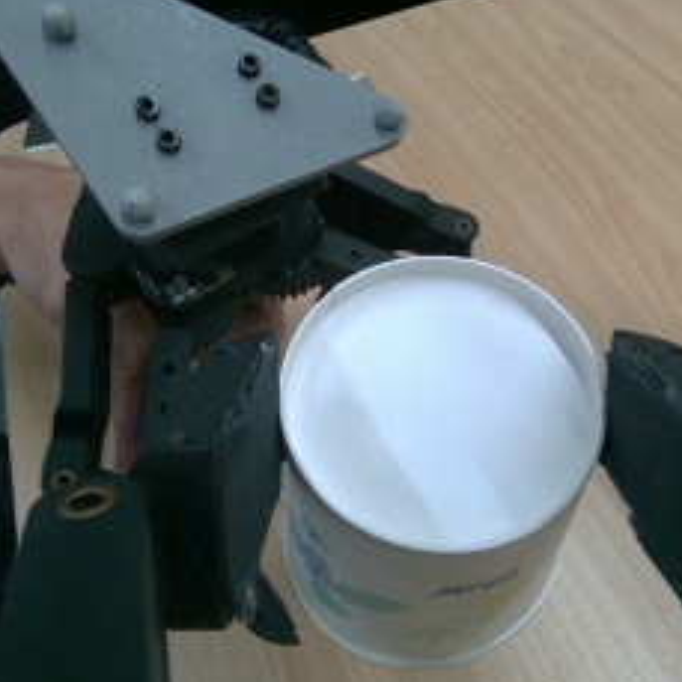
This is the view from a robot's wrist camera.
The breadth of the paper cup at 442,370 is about 4.3 centimetres.
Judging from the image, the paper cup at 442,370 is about 7.3 centimetres long.
